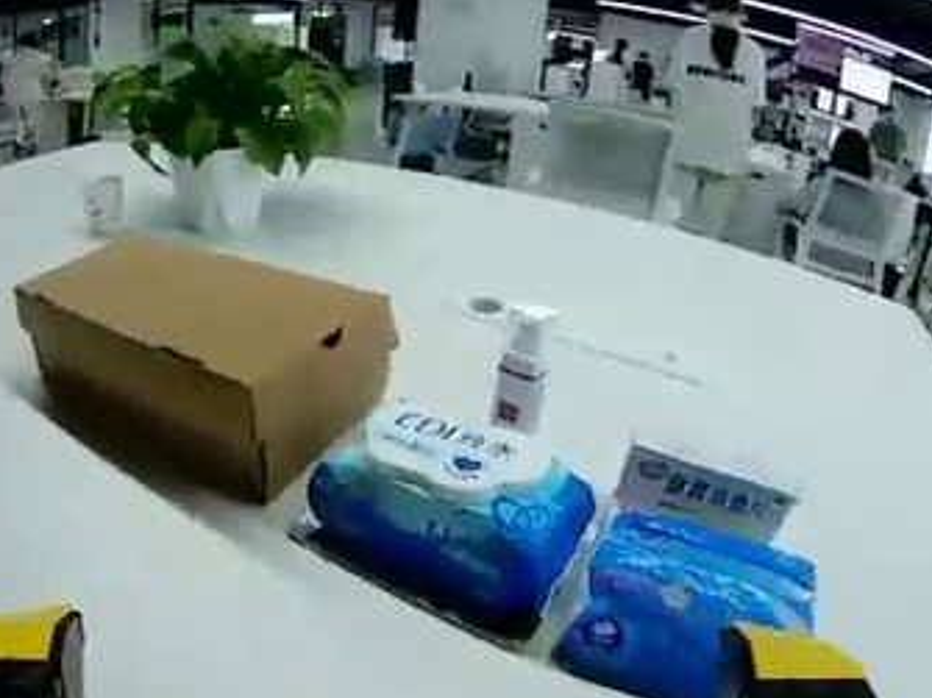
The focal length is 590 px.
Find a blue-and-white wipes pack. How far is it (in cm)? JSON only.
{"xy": [457, 513], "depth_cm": 28.7}
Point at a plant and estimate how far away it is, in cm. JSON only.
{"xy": [251, 95], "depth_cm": 74.6}
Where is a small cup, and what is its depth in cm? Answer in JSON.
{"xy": [104, 196], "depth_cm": 82.1}
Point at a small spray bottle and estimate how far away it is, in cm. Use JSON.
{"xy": [518, 401], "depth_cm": 37.2}
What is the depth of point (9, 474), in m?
0.359
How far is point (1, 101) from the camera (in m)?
4.313
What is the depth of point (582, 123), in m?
1.851
